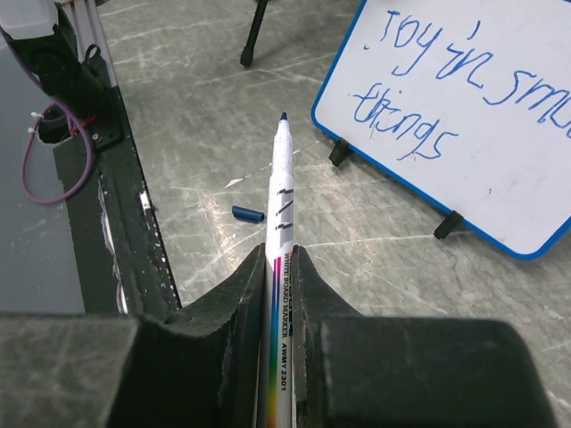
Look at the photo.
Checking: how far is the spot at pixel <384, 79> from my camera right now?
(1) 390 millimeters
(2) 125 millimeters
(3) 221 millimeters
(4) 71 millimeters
(1) 390 millimeters

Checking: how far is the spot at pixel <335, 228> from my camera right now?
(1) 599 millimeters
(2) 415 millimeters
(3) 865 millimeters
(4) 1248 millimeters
(2) 415 millimeters

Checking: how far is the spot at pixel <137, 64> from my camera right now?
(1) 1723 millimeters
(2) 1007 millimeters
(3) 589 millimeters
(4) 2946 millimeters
(3) 589 millimeters

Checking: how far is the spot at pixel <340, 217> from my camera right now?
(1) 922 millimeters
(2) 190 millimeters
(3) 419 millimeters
(3) 419 millimeters

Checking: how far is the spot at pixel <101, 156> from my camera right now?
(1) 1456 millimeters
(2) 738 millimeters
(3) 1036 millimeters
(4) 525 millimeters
(4) 525 millimeters

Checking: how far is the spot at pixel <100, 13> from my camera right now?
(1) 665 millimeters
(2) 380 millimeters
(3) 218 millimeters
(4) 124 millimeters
(1) 665 millimeters

